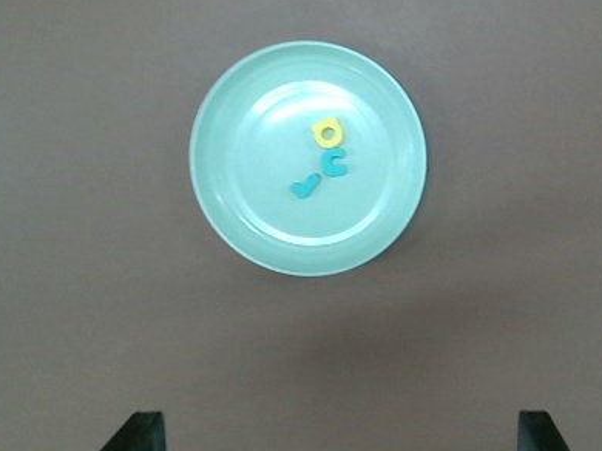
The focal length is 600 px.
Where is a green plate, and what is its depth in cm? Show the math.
Pixel: (236, 215)
Endpoints: (223, 74), (393, 243)
Span in pixels = √((393 − 223)² + (243 − 74)²) = 240 px
True span ≈ 20.0 cm
Distance = focal length × true span ÷ span in pixels = 600 × 20.0 ÷ 240 = 50.0 cm
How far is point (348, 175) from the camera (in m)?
0.52
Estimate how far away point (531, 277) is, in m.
0.54
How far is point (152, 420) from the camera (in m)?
0.14
